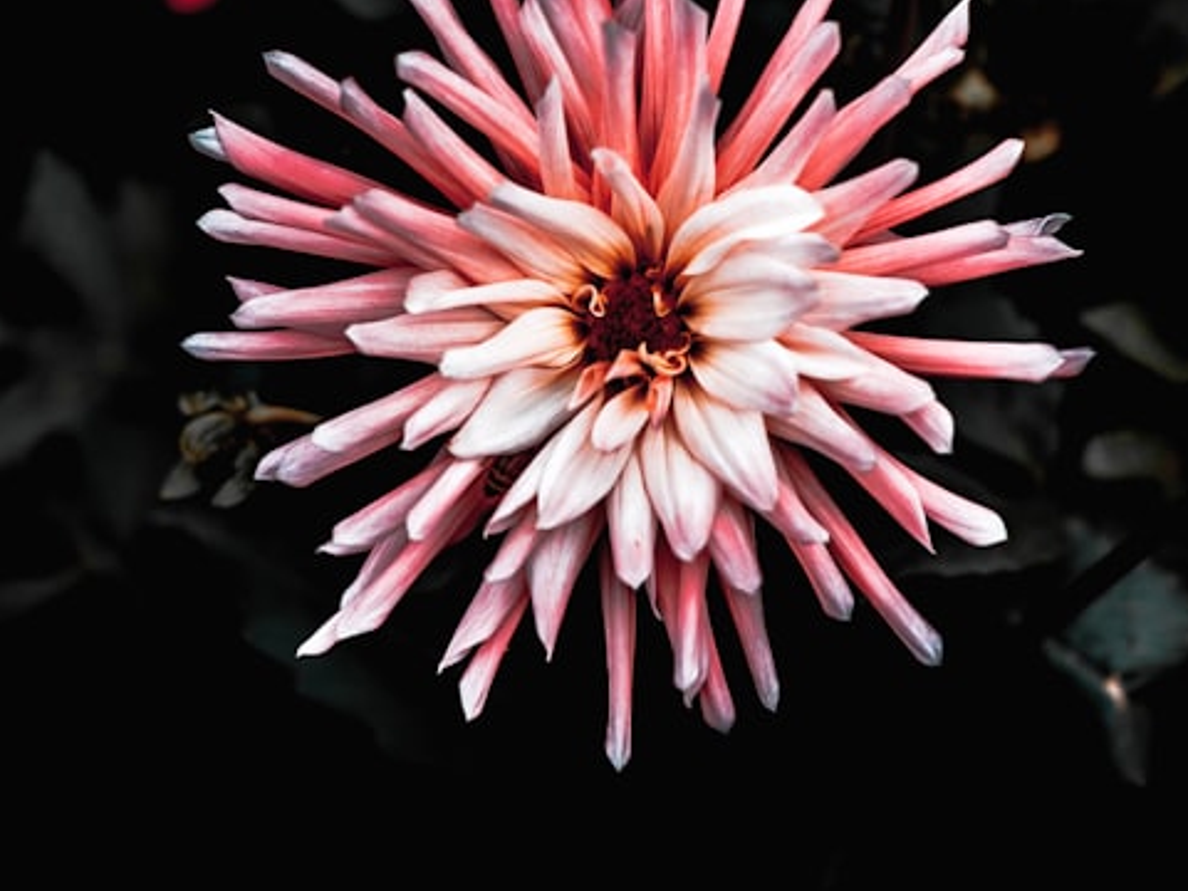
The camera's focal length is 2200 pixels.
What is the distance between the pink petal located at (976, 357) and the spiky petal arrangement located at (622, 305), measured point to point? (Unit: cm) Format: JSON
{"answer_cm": 5.9}
